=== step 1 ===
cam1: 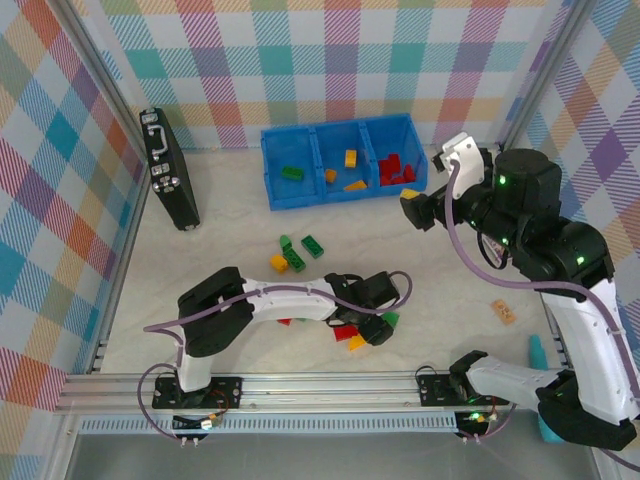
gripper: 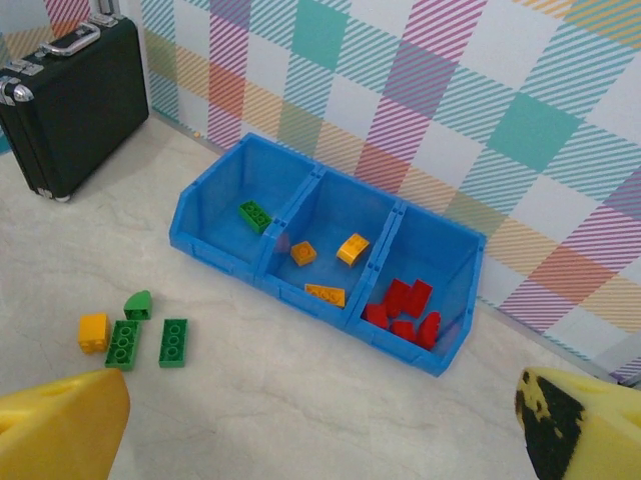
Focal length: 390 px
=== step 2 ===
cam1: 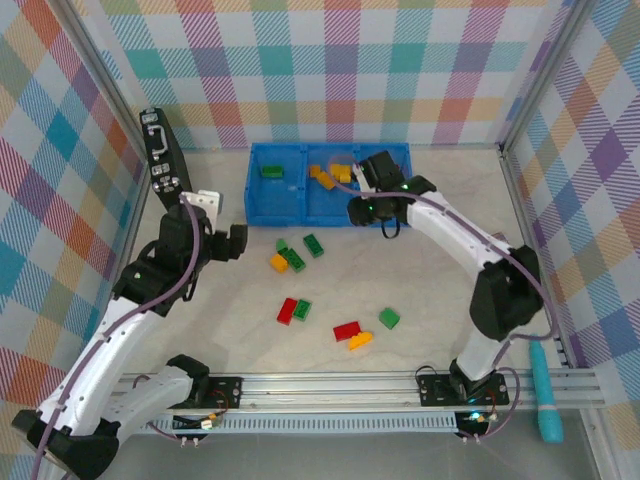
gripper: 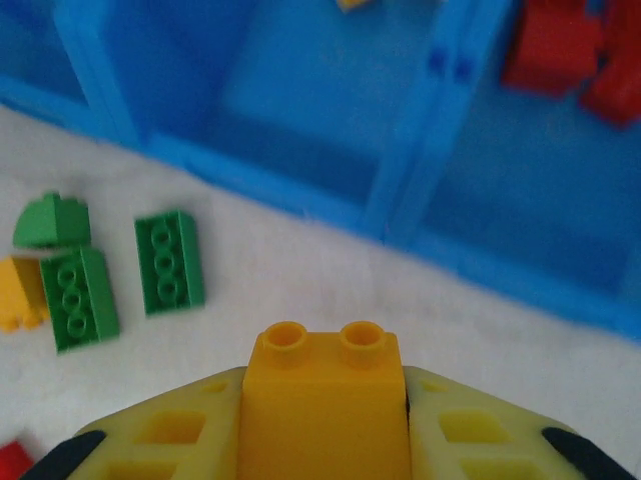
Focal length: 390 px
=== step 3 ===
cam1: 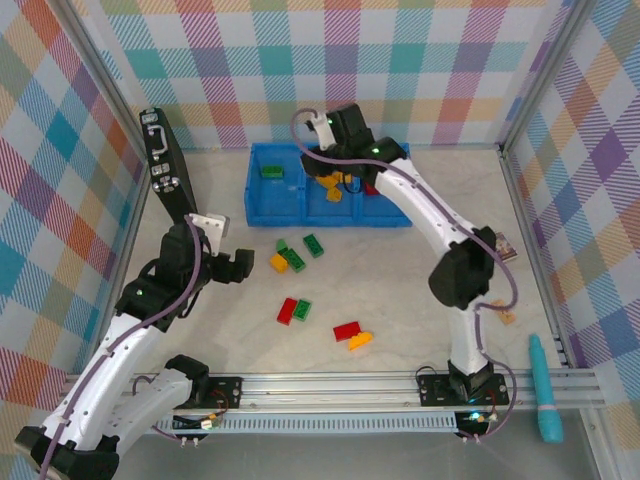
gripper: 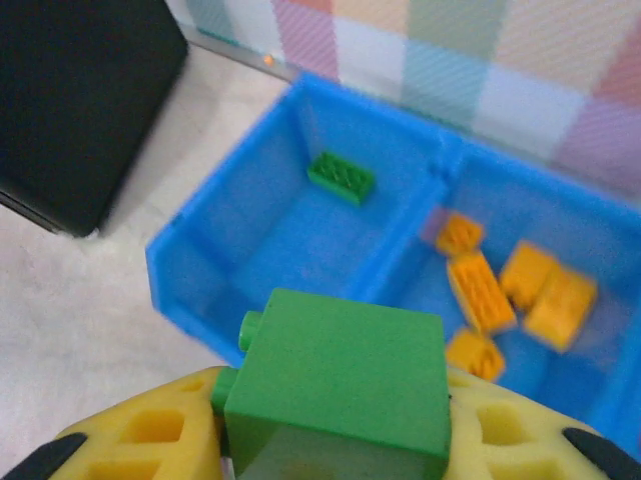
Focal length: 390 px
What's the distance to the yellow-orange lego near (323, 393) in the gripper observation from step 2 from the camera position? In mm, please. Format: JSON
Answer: {"value_mm": 75}
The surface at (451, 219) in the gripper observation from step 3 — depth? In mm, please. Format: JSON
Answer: {"value_mm": 357}
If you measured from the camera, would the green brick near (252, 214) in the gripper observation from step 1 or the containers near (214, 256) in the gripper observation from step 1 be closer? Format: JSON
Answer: {"value": "containers"}
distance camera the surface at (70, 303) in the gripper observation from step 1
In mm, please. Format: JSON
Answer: {"value_mm": 558}
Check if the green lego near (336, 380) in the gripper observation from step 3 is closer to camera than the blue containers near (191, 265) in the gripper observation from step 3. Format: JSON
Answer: {"value": true}
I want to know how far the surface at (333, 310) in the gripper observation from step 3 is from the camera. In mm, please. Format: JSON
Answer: {"value_mm": 82}
